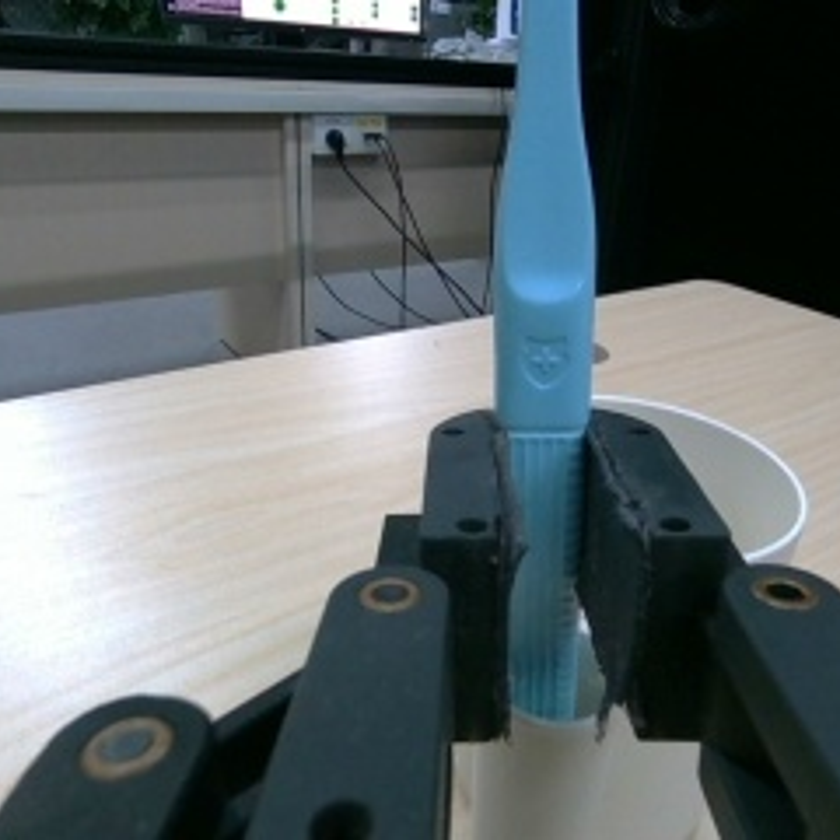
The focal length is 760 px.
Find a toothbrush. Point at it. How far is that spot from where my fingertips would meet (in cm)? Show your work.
Where the fingertips would meet: at (544, 470), depth ~ 11.4 cm
Toothbrush: at (544, 236), depth ~ 8.8 cm
Ahead = object depth - fingertip depth = 8.8 - 11.4 = -2.6 cm
Right of the fingertips ~ -0.2 cm
Down from the fingertips ~ -2.9 cm
Distance = sqrt(ahead**2 + right**2 + down**2) = sqrt((-2.6)**2 + (-0.2)**2 + (-2.9)**2) = 3.9 cm
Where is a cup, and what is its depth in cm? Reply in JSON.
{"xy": [554, 785], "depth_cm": 9.6}
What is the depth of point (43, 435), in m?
0.354
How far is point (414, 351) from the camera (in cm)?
48.4
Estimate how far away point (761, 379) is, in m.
0.484
